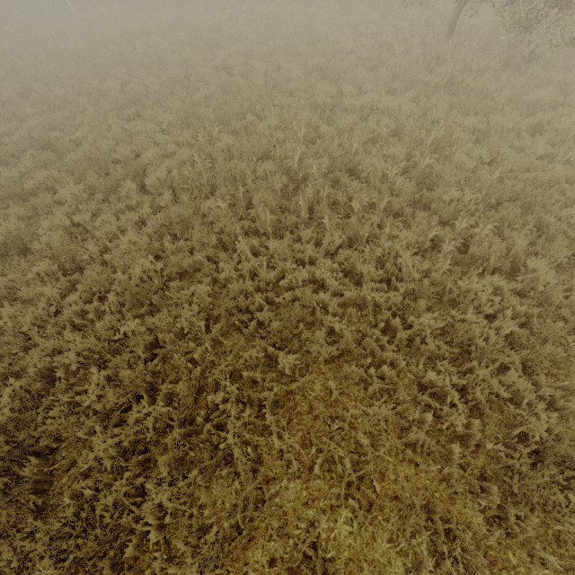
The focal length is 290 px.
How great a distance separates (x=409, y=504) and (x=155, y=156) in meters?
9.43

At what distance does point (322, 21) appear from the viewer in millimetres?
14195

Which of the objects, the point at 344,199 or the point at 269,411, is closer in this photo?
the point at 269,411

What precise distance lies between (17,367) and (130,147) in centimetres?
699

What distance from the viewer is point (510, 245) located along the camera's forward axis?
5285mm

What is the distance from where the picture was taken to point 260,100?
31.7ft

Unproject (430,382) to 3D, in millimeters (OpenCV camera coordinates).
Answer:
(2066, 1366, 4145)

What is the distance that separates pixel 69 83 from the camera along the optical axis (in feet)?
41.6

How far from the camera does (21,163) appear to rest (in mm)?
9188

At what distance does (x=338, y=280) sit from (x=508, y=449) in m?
3.24

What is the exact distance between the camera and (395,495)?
141 inches

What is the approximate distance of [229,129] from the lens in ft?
29.2

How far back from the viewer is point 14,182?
8.18 meters

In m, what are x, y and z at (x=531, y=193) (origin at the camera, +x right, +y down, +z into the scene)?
(4.77, -1.84, 5.62)

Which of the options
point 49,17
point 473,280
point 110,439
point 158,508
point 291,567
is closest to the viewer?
point 291,567

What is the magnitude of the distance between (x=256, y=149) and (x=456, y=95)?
6437mm

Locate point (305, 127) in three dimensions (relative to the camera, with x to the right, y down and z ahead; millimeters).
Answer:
(489, -4480, 8031)

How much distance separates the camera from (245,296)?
213 inches

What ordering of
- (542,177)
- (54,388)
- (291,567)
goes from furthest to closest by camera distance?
(542,177) → (54,388) → (291,567)

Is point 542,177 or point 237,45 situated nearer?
point 542,177

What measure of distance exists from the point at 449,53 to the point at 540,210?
7.34 meters

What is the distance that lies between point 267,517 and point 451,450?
2465 mm

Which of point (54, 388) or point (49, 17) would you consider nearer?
point (54, 388)
